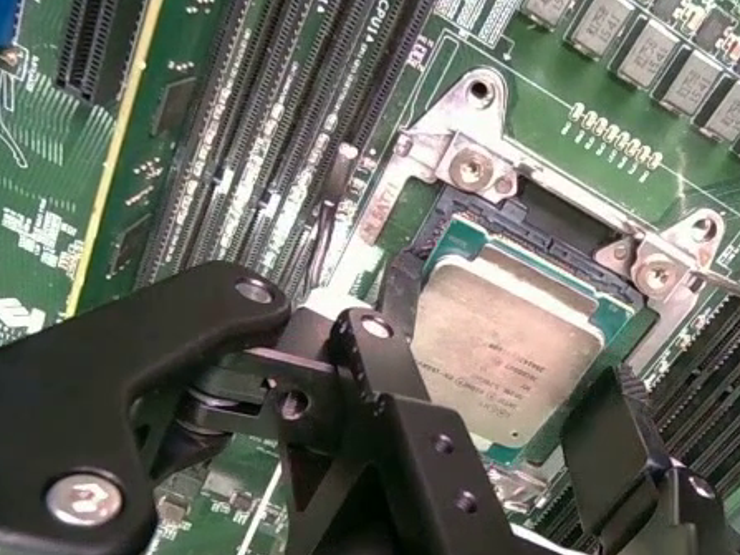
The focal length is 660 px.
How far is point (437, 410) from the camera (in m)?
0.096
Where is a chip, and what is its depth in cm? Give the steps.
Pixel: (174, 101)
Opposite edges: (165, 131), (182, 77)
Span in pixels = sqrt((182 - 165)**2 + (131 - 77)**2) = 57 px
True span ~ 1.0 cm
Distance from the camera = focal length * true span / span in pixels = 660 * 1.0 / 57 = 11.6 cm
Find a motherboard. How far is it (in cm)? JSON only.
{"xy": [514, 138], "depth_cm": 13.3}
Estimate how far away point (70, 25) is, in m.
0.116
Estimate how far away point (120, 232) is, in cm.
12.2
